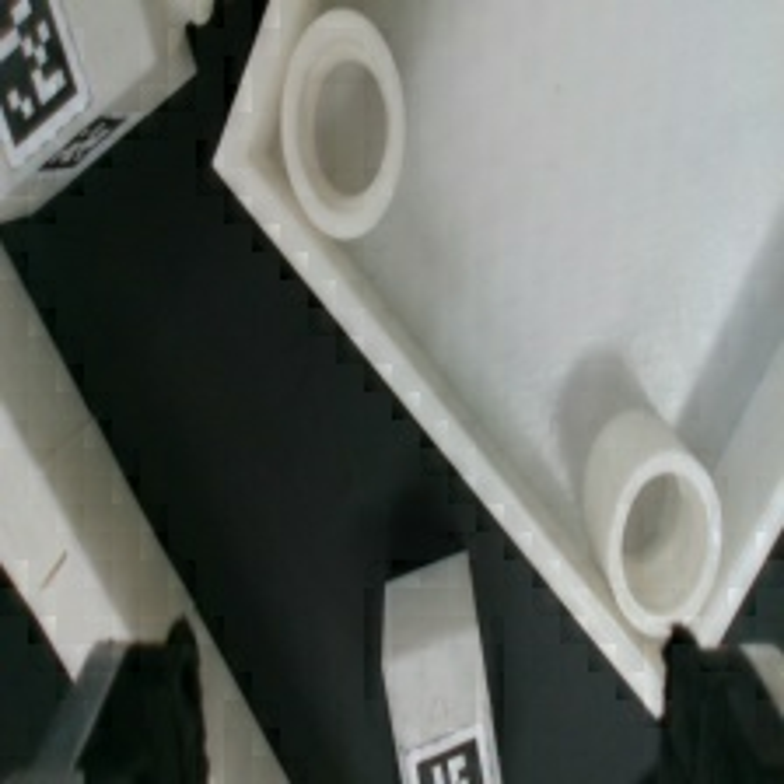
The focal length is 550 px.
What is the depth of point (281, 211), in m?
0.147
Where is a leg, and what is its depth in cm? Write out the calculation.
Location: (439, 677)
Endpoints: (383, 681), (483, 667)
Size in the image = √((483 - 383)² + (681 - 667)²) = 101 px
Actual size ≈ 3.1 cm
Distance from the camera = focal length × actual size / size in the image = 550 × 3.1 / 101 = 16.9 cm
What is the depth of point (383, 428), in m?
0.188
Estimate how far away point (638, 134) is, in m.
0.171
